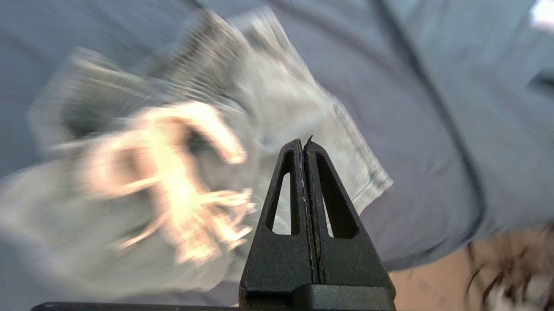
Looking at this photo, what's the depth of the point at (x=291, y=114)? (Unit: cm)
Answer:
36.0 cm, roughly.
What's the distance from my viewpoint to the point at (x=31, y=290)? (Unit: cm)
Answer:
The point at (x=31, y=290) sits about 27.7 cm away.
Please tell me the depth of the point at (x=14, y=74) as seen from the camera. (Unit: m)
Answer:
Its depth is about 0.332 m.
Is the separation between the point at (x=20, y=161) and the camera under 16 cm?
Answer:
nope
